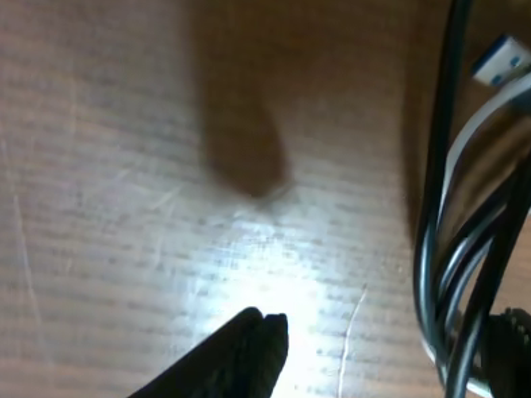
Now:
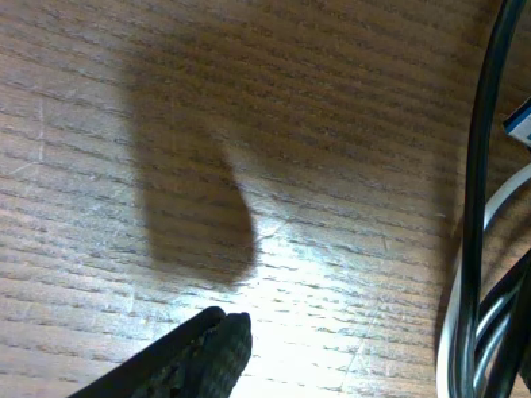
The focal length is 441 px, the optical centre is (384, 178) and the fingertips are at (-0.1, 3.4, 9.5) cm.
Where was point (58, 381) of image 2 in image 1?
[101, 327]
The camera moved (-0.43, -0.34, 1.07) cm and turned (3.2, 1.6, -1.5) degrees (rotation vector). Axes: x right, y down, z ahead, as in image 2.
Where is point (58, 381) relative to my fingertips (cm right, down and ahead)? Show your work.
Same point in image 1: (101, 327)
Lens distortion: small
With the camera's turn undone = (101, 327) rotated by (-3.2, -1.6, 1.5) degrees = (73, 350)
Disparity in y = 350 - 381 = -31 px
Pixels from centre = 350 - 178 = 172 px
Depth = (focal length * move down - pixels from centre * move ahead) / disparity = (441 * (-0.34) - 172 * 1.07) / (-31) = (-149.94 - 184.04) / (-31) = -333.98 / (-31) = 10.8 cm
Right of the camera = (x - centre x) * depth / focal length = (58 - 384) * 10.8 / 441 = -8.0 cm
Down from the camera = (y - centre y) * depth / focal length = (381 - 178) * 10.8 / 441 = 5.0 cm
Offset = (right, down, depth) - fingertips = (-8.0, 5.0, 10.8) - (-0.1, 3.4, 9.5) = (-7.9, 1.6, 1.3) cm
Between the fingers? no
